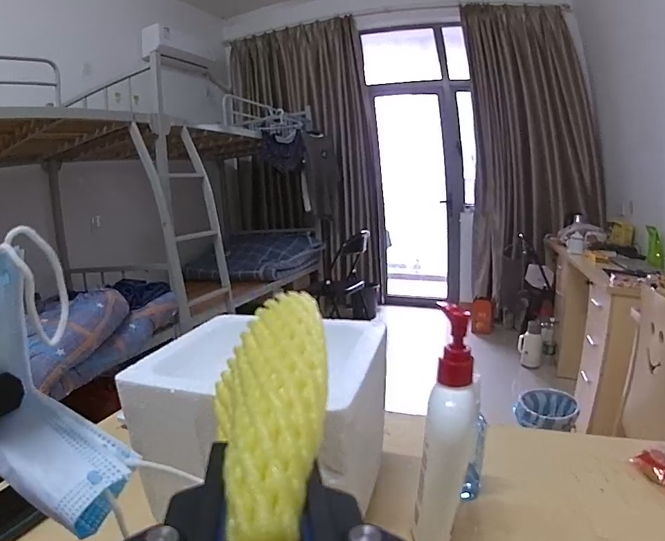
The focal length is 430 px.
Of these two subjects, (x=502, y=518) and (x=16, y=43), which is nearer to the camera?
(x=502, y=518)

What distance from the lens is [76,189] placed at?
7.972 ft

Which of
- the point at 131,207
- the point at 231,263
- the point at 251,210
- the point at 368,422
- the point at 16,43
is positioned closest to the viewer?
the point at 368,422

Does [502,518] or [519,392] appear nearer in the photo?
[502,518]

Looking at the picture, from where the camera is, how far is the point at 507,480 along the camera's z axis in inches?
14.75

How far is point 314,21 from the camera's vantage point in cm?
358.0

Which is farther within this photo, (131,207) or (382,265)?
(382,265)

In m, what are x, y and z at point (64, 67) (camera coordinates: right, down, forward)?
(-1.698, -1.480, 2.228)

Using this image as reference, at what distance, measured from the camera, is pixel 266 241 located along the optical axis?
11.788ft

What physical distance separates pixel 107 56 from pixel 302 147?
1632mm

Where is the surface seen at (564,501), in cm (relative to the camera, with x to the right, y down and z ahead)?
(24.2, 20.9, 33.1)

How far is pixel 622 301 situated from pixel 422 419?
4.106 ft

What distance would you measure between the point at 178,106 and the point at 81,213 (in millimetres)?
1404

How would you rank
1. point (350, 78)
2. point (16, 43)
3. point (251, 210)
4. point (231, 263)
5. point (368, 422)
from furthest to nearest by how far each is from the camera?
point (251, 210) → point (350, 78) → point (231, 263) → point (16, 43) → point (368, 422)

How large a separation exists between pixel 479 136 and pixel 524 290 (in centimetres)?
130.3

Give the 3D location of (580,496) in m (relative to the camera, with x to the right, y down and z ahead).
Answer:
(0.263, 0.207, 0.332)

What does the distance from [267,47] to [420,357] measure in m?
3.179

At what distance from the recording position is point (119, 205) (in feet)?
9.190

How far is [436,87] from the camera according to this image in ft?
11.397

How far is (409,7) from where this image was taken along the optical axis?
330.1cm

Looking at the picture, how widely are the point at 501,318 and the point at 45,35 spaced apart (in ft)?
12.842

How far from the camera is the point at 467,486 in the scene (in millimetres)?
353

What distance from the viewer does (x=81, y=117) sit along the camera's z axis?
144.3cm
